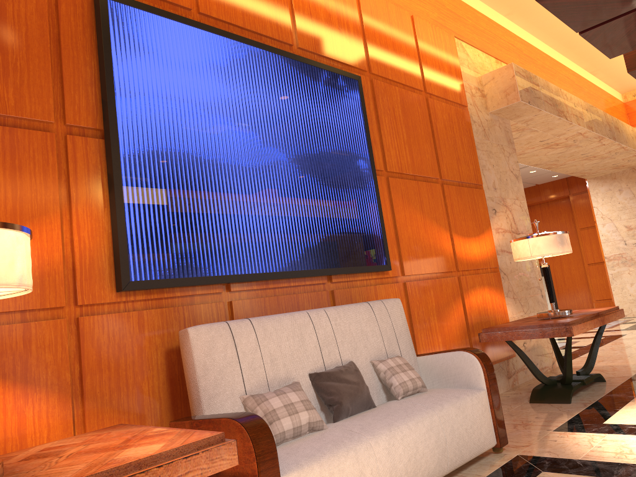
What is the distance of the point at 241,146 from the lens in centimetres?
309

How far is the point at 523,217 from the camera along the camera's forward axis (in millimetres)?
5951

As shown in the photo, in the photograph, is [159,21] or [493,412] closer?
[159,21]

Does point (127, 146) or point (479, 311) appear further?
point (479, 311)

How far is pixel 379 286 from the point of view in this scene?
3800mm

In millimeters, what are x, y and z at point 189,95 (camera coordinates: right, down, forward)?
(-679, -638, 2899)

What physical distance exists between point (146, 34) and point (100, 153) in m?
0.70

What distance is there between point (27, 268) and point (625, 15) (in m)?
5.71

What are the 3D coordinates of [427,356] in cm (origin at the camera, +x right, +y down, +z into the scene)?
(67, 86, 338)

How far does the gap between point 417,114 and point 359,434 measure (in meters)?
3.01

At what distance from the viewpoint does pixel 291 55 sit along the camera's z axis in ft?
11.7

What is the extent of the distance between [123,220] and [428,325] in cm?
250

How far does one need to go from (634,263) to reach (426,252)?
793 centimetres

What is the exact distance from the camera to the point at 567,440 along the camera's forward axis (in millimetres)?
3163

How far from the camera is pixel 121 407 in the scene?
2.34 m

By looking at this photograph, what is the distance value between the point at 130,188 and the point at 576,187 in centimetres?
1189

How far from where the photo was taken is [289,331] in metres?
2.75

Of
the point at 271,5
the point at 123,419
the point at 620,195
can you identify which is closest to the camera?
the point at 123,419

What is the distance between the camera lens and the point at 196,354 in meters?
2.37

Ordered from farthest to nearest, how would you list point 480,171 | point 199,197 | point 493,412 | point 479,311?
point 480,171 → point 479,311 → point 493,412 → point 199,197

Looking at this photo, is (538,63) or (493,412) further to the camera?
(538,63)

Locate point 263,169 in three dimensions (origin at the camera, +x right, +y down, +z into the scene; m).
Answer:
(-0.32, -0.27, 3.17)

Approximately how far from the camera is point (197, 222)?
109 inches
